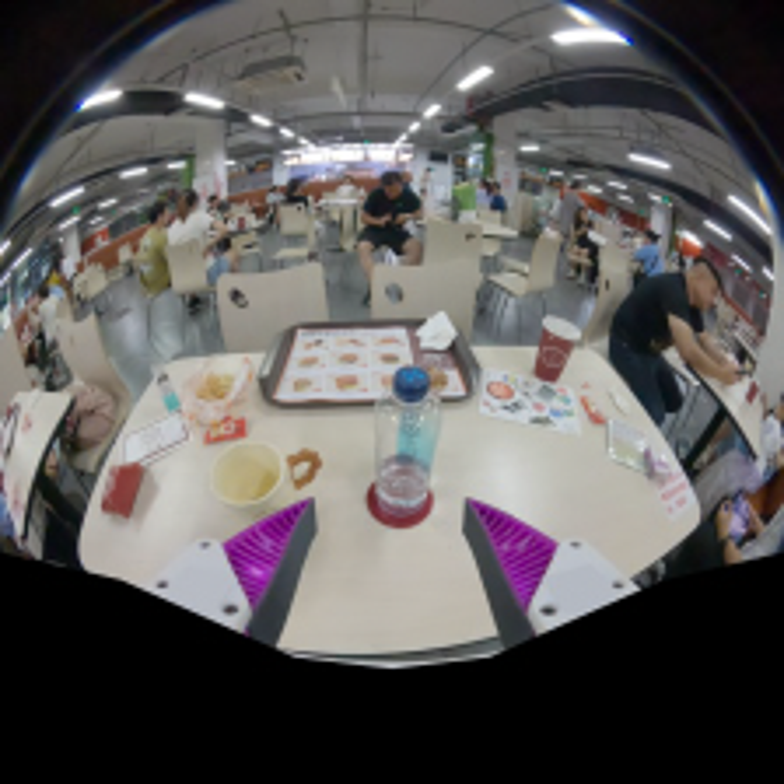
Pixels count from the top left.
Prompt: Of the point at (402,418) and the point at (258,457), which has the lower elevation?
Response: point at (258,457)

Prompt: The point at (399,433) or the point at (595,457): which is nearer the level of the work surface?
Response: point at (595,457)

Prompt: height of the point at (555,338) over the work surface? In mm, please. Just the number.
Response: 108

